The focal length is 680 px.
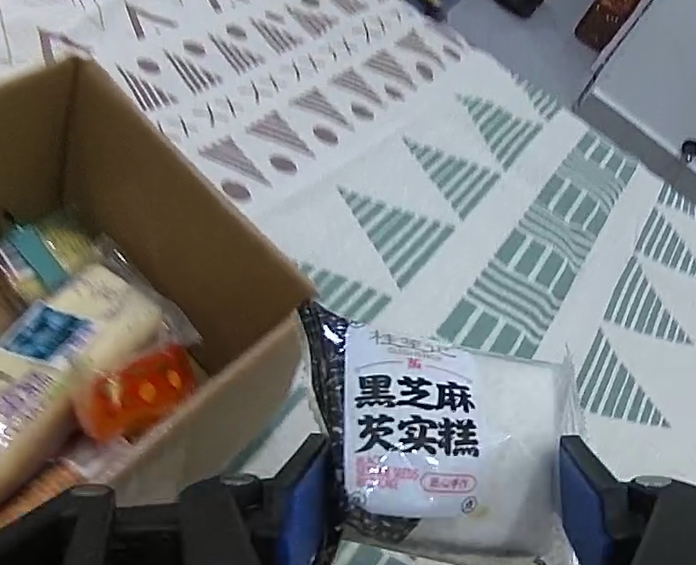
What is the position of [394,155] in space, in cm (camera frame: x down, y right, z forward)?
(-8.6, 3.0, 45.1)

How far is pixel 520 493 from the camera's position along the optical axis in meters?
0.13

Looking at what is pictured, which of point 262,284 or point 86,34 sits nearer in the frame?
point 262,284

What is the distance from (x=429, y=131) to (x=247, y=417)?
11.99 inches

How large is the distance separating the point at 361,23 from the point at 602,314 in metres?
0.31

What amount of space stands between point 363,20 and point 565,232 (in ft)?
0.82

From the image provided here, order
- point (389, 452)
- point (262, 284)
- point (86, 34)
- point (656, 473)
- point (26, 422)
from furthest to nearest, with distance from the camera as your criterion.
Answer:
point (86, 34)
point (656, 473)
point (262, 284)
point (26, 422)
point (389, 452)

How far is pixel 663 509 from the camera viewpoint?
8.4cm

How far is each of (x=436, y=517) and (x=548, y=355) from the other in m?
0.27

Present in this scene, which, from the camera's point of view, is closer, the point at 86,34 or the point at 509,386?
the point at 509,386

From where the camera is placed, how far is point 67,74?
255mm

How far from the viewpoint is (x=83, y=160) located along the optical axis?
10.67 inches

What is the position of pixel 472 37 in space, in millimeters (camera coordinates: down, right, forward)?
(-584, 284, 1519)

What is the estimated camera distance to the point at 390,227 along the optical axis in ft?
1.33

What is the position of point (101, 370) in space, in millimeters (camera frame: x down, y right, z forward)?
(30, -85, 221)

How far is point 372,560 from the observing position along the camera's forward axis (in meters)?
0.27

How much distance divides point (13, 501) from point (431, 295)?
10.08 inches

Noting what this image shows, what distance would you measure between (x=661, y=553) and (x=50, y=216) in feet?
0.95

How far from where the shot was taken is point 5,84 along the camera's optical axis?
23.2 cm

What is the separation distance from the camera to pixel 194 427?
0.642 ft

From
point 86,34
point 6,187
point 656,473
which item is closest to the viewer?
point 6,187

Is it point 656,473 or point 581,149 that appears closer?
point 656,473

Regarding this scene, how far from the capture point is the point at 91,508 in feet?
0.29
